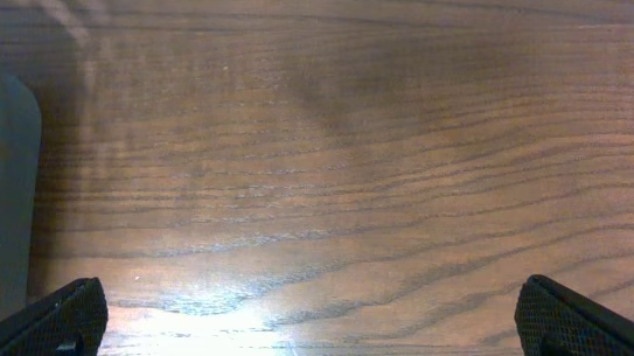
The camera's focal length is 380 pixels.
Query: How much distance separates the camera from the spot at pixel (294, 347)?
Result: Approx. 227 millimetres
Query: the depth at the spot at pixel (189, 355)?
Result: Approx. 230 millimetres
Query: What's the depth to the spot at pixel (265, 301)?
Result: Approx. 229 millimetres
Query: Is the camera more than 300 millimetres away from the spot at pixel (213, 179)? Yes or no?
Result: No
Query: Depth to the spot at pixel (547, 179), please.
Result: Approx. 224 millimetres
Query: distance from camera to the spot at pixel (256, 43)?
Result: Approx. 240 millimetres
Query: Give me the range from the camera to the spot at pixel (6, 142).
Result: Approx. 206 millimetres
